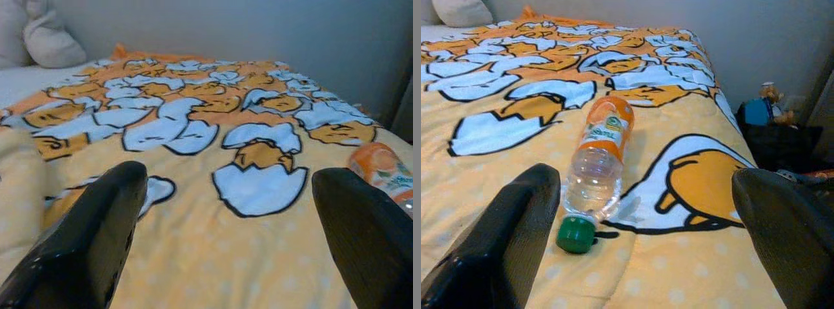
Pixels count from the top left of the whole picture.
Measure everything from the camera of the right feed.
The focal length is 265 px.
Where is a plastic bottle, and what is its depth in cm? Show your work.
Location: (600, 163)
Edge pixels: (568, 169), (622, 180)
Apparent size = √((622 − 568)² + (180 − 169)²) = 55 px
Physical size ≈ 5.3 cm
Distance from the camera = focal length × physical size ÷ apparent size = 265 × 5.3 ÷ 55 = 25.5 cm
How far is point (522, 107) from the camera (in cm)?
39.7
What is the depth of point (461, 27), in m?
1.12
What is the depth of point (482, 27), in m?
1.05
